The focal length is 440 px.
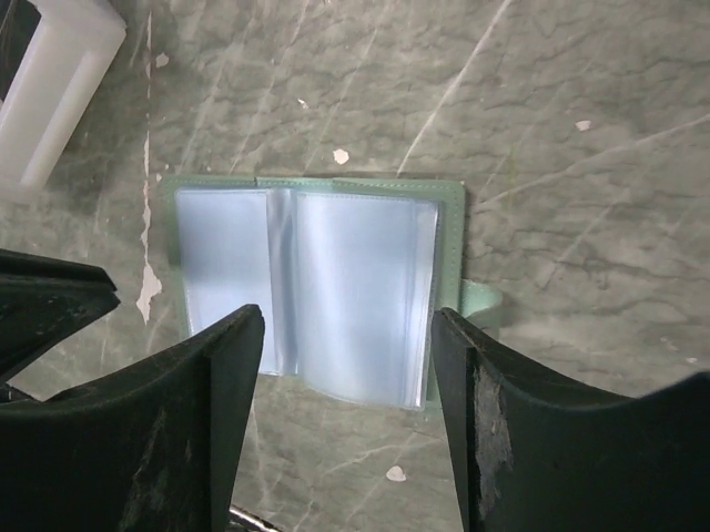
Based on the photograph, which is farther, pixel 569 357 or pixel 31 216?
pixel 31 216

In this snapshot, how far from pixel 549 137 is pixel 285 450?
0.208 meters

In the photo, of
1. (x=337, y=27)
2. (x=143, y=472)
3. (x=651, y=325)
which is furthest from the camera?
(x=337, y=27)

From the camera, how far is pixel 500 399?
0.078 m

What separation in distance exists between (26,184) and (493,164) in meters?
0.242

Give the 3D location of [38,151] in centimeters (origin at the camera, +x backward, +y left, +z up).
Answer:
(-22.3, 16.8, 5.8)

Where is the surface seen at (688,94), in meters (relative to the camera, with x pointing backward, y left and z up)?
(-0.144, -0.108, 0.056)

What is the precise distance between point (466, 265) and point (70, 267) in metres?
0.174

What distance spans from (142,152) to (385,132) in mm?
143

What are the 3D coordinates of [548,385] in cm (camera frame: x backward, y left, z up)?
(-7.8, -3.3, -2.2)

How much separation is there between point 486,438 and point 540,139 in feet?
0.392

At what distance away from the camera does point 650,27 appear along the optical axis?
0.144m

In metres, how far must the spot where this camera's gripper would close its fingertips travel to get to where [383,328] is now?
0.047

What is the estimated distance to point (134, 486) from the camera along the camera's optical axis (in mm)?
69

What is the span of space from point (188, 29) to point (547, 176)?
0.183 m

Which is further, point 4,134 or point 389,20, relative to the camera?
point 4,134

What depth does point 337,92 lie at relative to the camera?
7.48 inches

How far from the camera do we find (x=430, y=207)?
6.88 inches

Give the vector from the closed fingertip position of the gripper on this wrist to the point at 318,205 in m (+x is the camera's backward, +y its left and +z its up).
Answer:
(-0.044, 0.017, 0.042)

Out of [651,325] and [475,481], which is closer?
[475,481]

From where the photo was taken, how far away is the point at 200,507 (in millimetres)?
95

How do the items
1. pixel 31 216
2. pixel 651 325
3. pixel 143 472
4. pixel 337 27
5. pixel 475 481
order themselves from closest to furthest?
pixel 143 472 < pixel 475 481 < pixel 651 325 < pixel 337 27 < pixel 31 216

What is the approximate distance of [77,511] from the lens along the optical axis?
0.195 feet

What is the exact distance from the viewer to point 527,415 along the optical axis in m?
0.066

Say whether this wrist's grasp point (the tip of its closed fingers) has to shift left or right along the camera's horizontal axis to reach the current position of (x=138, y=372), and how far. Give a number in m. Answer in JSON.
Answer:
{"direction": "left", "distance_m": 0.044}

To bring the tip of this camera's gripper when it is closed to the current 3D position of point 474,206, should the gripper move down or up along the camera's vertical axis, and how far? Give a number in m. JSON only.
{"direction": "up", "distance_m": 0.040}

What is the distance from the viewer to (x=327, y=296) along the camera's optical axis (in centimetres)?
20.0
